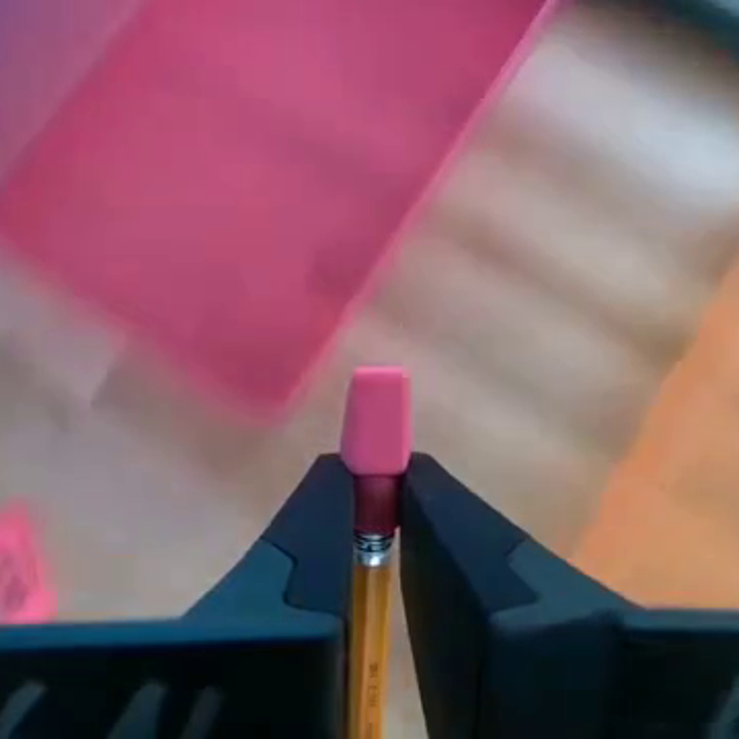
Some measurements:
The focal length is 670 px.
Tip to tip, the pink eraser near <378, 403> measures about 0.016m.
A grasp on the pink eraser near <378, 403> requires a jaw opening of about 0.010m.
